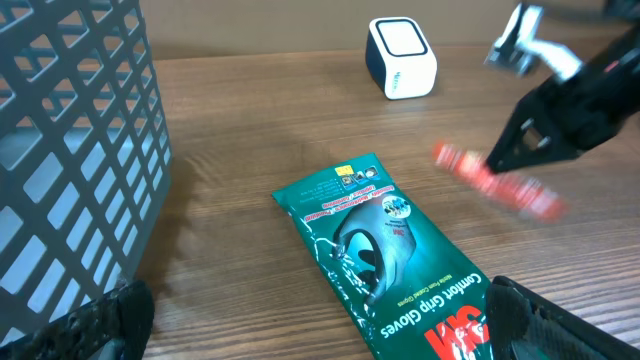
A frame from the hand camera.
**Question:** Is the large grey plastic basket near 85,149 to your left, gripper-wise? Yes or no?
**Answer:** Yes

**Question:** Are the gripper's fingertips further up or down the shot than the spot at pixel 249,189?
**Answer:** Down

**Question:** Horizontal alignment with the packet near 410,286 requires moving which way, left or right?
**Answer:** Right

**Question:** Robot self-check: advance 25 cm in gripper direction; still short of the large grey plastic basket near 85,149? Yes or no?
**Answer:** No

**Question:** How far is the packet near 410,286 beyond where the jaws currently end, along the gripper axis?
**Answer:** Approx. 14.5 cm

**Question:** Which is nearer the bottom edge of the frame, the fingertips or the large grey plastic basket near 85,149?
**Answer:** The fingertips

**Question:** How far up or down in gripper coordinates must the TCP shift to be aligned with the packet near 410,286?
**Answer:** 13.8 cm down

